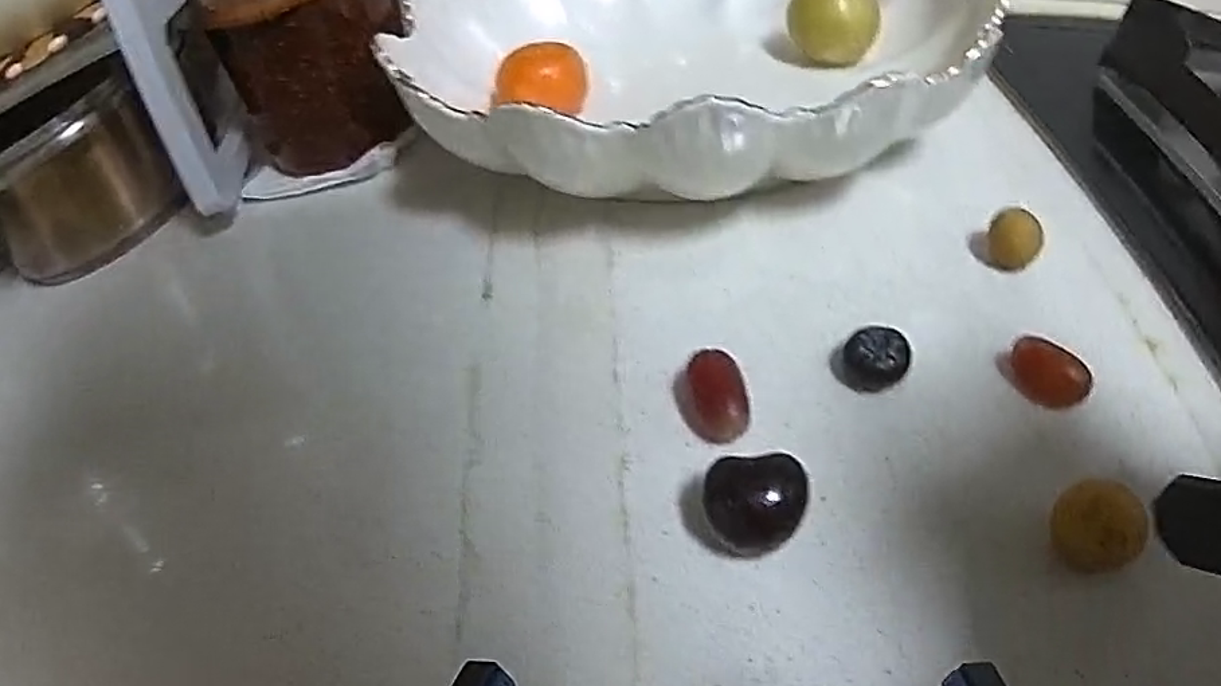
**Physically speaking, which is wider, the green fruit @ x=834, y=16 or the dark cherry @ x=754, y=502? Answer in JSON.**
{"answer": "green fruit"}

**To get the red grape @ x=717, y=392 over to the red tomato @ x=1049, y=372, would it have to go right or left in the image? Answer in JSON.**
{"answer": "right"}

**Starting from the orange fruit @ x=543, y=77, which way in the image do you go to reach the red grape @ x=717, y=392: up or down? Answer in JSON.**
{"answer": "down"}

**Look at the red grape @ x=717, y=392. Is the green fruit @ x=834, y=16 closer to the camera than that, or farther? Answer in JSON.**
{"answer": "farther"}

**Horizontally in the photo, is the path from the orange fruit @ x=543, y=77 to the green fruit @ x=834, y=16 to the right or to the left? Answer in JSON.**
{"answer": "right"}

